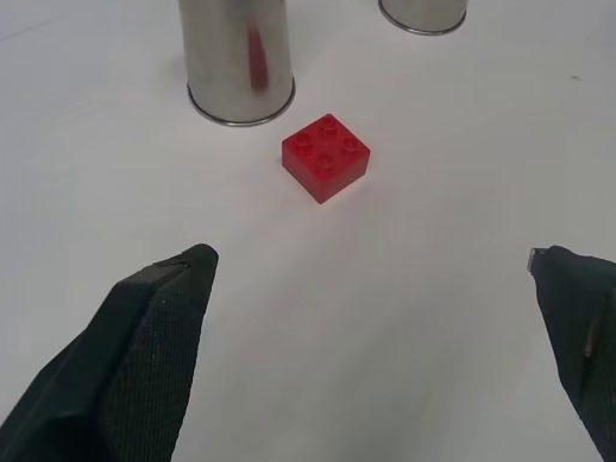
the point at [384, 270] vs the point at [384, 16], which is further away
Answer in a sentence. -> Checking the point at [384, 270] against the point at [384, 16], the farther from the camera turns out to be the point at [384, 16].
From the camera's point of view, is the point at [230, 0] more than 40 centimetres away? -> No
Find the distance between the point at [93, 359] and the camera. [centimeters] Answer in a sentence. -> In camera coordinates, the point at [93, 359] has a depth of 6.3 centimetres.
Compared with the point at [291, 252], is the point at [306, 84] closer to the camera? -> No
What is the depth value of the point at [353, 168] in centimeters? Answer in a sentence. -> The camera is separated from the point at [353, 168] by 23.1 centimetres.
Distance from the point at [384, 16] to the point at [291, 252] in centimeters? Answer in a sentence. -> Taking depth into account, the point at [291, 252] and the point at [384, 16] are 18.1 centimetres apart.
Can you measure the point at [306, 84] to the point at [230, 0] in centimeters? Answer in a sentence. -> The point at [306, 84] and the point at [230, 0] sit about 7.7 centimetres from each other.
